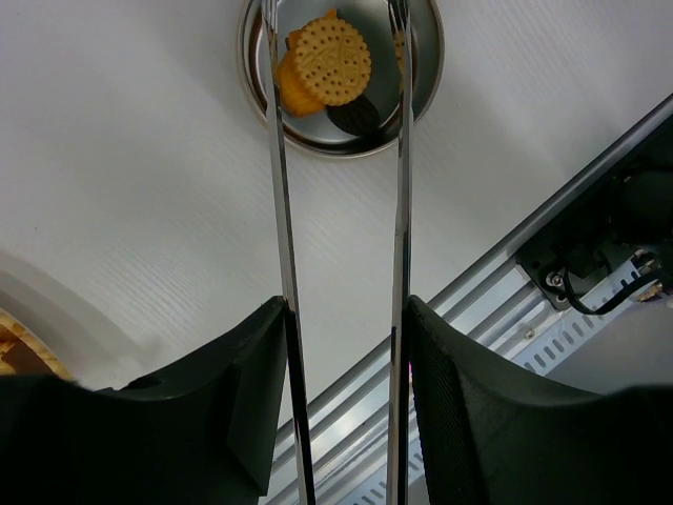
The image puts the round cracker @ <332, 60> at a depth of 23.5 centimetres.
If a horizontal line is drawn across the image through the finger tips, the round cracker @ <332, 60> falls above it.
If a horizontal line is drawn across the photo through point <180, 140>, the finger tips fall below it.
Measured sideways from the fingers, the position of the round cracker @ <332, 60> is 0.8 centimetres to the left.
